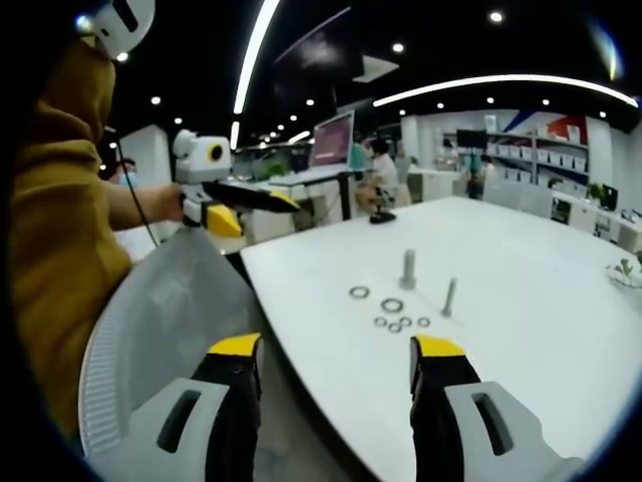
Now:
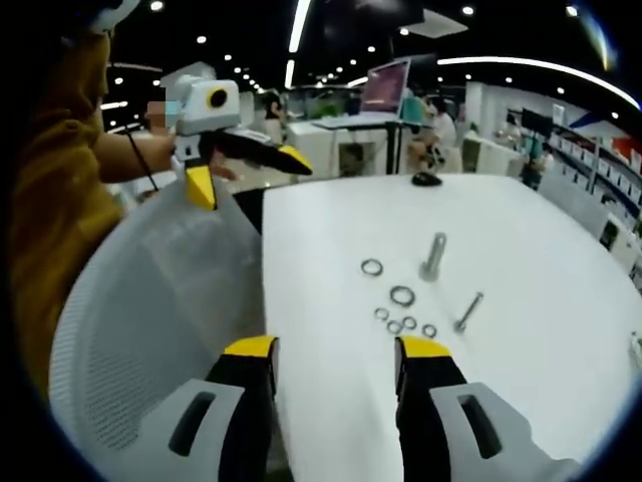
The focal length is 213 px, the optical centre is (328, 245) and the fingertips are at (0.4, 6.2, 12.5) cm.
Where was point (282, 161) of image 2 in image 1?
[275, 204]
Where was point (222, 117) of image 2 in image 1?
[219, 170]
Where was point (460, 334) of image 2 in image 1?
[449, 318]
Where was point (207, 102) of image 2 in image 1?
[208, 155]
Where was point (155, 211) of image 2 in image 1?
[170, 256]
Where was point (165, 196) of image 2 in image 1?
[176, 242]
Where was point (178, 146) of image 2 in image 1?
[187, 192]
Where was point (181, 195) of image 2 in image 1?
[191, 239]
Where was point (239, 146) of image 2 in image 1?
[234, 194]
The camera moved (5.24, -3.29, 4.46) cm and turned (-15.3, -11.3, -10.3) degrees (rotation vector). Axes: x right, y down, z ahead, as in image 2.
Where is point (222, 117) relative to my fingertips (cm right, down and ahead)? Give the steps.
Match in image 1: (219, 170)
Lens distortion: too large to triangulate
Estimated depth ≈ 19.8 cm
Right of the camera ≈ -12.6 cm
Down from the camera ≈ -15.2 cm
From the fingertips = (right, down, depth) - fingertips = (-12.6, -15.2, 19.8) - (0.4, 6.2, 12.5) = (-13.0, -21.4, 7.3) cm
Would the fingertips close on that exact spot? no
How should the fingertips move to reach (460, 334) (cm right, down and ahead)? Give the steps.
Match in image 1: (449, 318)
Lens distortion: large, but it mostly cancels out here
Corrected for the turn = (449, 318) rotated by (15.3, 11.3, 10.3) degrees = (489, 289)
Disparity in y = 289 - 334 = -45 px
Pixels from centre = 289 - 245 = 44 px
Depth = (focal length * move down - pixels from centre * move ahead) / disparity = (213 * (-3.29) - 44 * 4.46) / (-45) = (-700.77 - 196.24) / (-45) = -897.01 / (-45) = 19.9 cm
Right of the camera ≈ 15.6 cm
Down from the camera ≈ 10.5 cm
From the fingertips = (right, down, depth) - fingertips = (15.6, 10.5, 19.9) - (0.4, 6.2, 12.5) = (15.2, 4.3, 7.4) cm
Would the fingertips close on that exact spot? no
